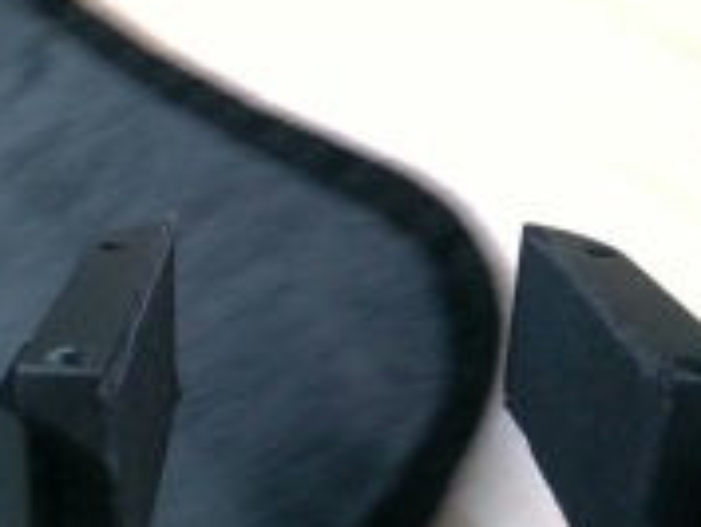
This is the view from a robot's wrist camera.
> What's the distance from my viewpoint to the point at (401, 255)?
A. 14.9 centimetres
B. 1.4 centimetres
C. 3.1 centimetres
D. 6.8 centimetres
A.
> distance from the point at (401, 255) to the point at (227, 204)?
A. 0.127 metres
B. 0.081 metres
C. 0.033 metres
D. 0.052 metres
C.
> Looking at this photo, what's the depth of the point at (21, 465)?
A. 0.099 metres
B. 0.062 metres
B.
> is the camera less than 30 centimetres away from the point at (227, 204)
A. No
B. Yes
B.
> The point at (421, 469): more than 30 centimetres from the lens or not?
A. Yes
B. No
B.
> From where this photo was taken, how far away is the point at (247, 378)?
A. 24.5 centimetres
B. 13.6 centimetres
B.
